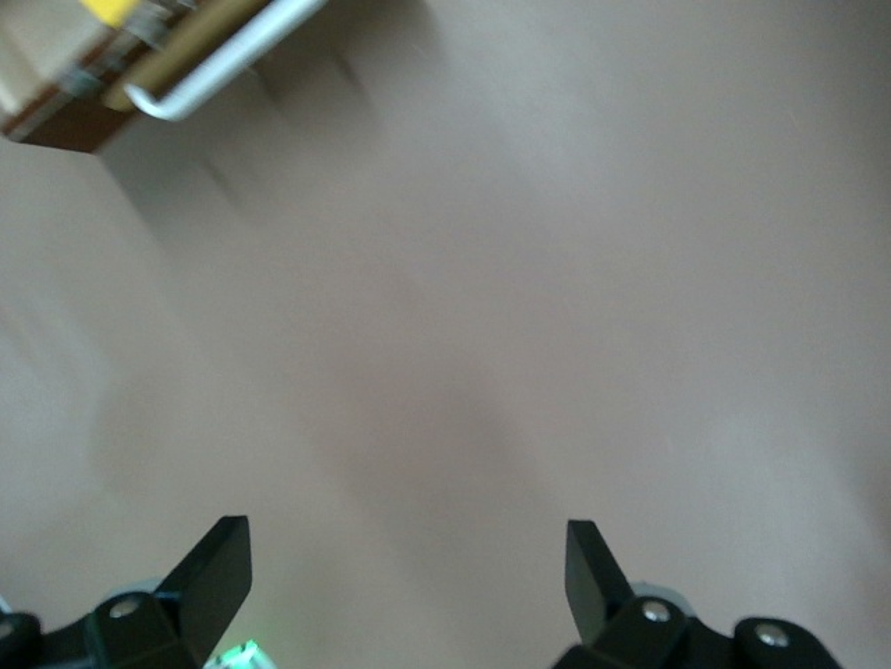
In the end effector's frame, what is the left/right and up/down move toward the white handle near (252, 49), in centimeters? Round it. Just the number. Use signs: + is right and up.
[-13, 24]
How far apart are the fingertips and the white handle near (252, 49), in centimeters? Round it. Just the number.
37
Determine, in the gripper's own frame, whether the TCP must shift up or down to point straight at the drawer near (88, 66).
up
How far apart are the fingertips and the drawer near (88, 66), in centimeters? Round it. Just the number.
39
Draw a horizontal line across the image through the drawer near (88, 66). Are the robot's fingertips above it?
no
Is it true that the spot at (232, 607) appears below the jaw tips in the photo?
yes
